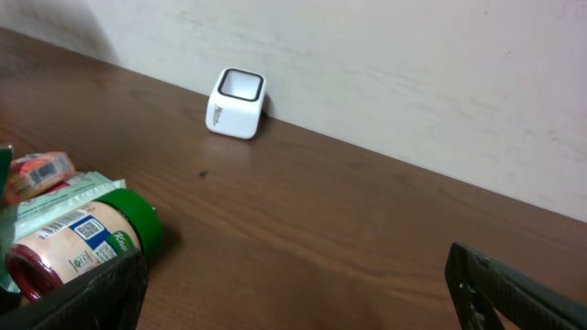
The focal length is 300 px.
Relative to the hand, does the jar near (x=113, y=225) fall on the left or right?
Left
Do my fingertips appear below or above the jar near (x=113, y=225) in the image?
Below
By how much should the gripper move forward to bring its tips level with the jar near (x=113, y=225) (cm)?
10.9 cm
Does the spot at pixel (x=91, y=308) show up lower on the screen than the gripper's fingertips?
Yes
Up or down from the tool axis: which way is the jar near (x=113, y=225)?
Down
